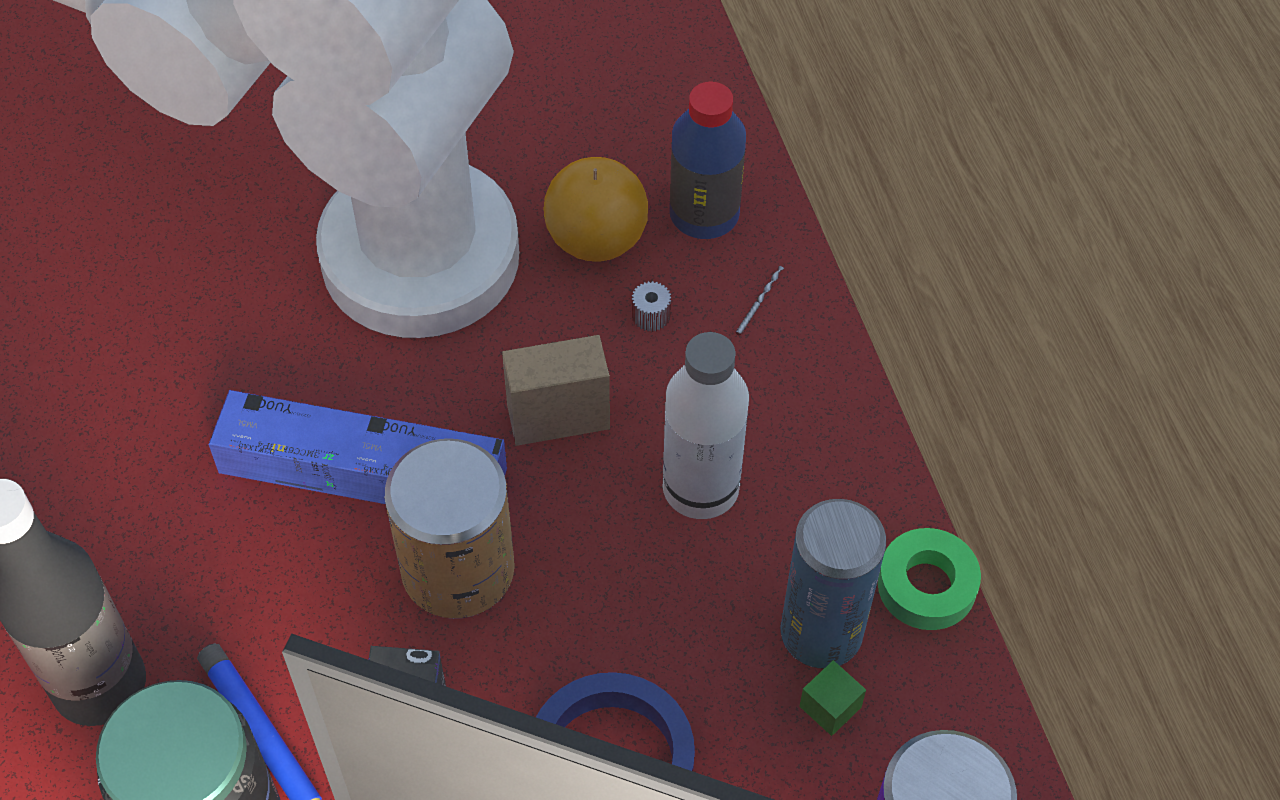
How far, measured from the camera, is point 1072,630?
7.336ft

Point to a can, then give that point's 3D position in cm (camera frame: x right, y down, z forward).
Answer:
[831, 582], at (11.1, 10.6, 110.3)

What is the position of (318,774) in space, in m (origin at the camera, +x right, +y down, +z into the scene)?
(-0.198, 0.231, 1.168)

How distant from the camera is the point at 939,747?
106.4 cm

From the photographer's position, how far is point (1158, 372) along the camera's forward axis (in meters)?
2.431

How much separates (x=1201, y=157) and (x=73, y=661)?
1.938 m

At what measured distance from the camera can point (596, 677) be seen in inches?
46.39

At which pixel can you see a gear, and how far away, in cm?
(651, 306), 133.0 cm

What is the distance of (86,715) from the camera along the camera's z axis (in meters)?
1.170

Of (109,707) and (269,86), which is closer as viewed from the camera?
(109,707)

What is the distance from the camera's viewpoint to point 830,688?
46.12 inches

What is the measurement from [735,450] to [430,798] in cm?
47.4

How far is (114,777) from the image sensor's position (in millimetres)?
1021

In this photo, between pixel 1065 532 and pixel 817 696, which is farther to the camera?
pixel 1065 532

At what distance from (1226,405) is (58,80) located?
153.9 centimetres

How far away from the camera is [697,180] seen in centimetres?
133.5

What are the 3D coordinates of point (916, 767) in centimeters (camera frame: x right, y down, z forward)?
(15.4, 20.5, 105.8)

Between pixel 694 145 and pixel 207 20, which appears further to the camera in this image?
pixel 694 145

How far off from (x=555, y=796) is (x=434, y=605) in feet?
1.641
